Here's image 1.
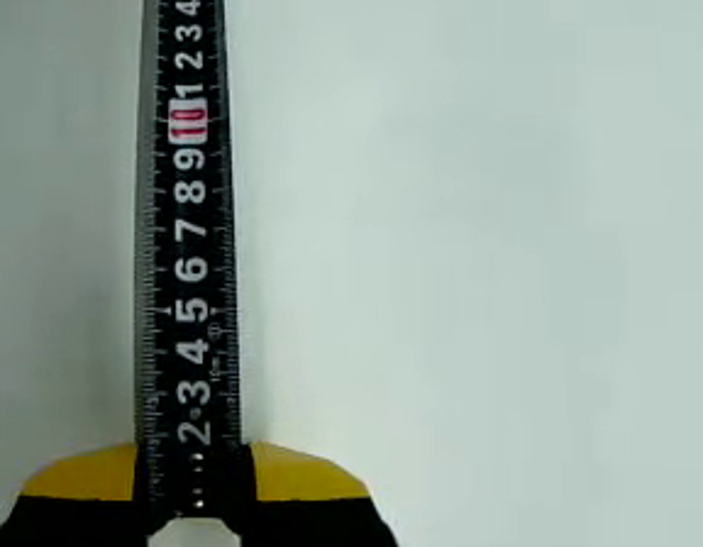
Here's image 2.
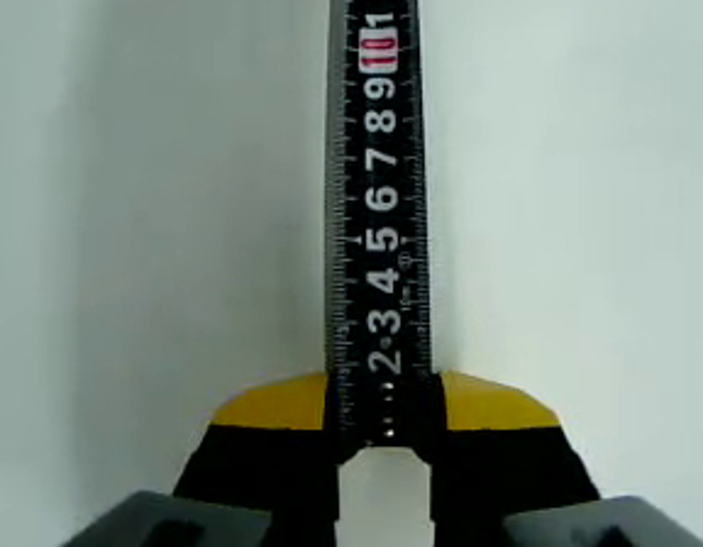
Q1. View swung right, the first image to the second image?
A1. No

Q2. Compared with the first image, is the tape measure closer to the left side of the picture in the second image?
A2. No

